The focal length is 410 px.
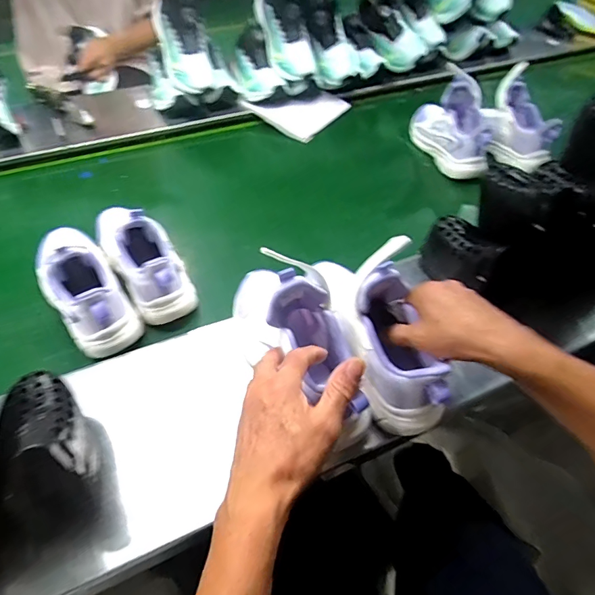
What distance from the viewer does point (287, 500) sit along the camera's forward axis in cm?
28.9

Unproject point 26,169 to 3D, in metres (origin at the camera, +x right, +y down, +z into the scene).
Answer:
(-0.576, -0.272, 0.880)

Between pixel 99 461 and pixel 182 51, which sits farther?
pixel 182 51

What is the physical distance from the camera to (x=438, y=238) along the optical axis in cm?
57.6

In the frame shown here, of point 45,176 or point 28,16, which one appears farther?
point 28,16

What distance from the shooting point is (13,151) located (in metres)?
0.848

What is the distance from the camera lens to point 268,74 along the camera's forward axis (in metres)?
0.942

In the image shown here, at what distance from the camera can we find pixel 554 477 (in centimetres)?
92.6

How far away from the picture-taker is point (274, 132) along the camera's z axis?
0.911m

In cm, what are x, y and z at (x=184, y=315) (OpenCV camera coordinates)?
(-15.9, 2.5, 58.3)

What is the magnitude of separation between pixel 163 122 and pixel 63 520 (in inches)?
33.03

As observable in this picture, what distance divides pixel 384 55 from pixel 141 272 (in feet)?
2.690

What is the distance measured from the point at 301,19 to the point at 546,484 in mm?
1140

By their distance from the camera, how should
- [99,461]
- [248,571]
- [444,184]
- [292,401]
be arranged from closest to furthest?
1. [248,571]
2. [292,401]
3. [99,461]
4. [444,184]

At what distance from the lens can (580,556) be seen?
2.814 feet

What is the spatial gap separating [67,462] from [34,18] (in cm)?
124.0

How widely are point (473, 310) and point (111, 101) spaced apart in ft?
4.061

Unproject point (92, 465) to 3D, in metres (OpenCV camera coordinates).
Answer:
(-0.200, 0.164, 0.404)

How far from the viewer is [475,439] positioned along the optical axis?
98.4cm

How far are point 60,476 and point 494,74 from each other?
4.077 ft

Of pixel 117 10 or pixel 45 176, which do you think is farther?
pixel 117 10

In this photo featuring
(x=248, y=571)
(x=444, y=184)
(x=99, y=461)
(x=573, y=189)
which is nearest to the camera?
(x=248, y=571)

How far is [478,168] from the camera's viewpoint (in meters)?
0.765
